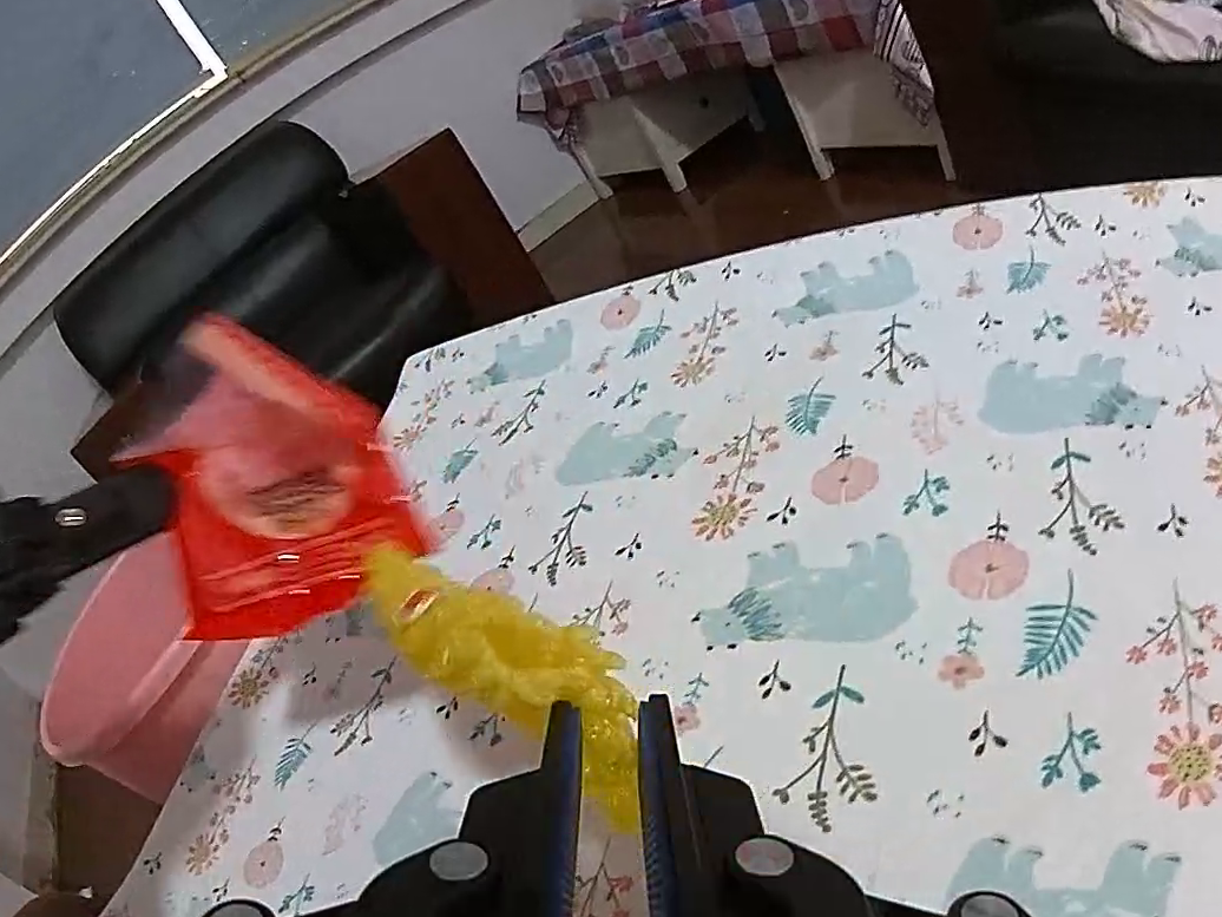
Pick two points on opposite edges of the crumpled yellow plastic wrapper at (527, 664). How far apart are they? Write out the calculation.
Actual size ≈ 2.5 cm
Edges: (489, 712), (561, 623)
Size in pixels = √((561 - 489)² + (712 - 623)²) = 114 px
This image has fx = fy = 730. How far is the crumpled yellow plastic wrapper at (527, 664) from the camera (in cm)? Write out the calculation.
Depth = focal length × actual size / size in pixels = 730 × 2.5 / 114 = 16.0 cm
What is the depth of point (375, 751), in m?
0.249
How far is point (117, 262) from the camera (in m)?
1.363
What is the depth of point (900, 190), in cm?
137.3
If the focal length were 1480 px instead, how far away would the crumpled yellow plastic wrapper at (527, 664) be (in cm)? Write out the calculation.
Depth = focal length × actual size / size in pixels = 1480 × 2.5 / 114 = 32.5 cm
